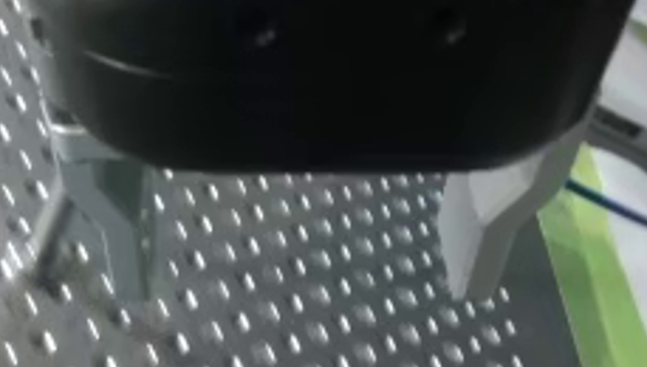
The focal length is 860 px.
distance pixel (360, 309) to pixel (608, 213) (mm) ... 222
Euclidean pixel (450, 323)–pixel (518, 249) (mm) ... 84
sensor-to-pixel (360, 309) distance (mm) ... 332
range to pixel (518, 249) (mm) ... 422
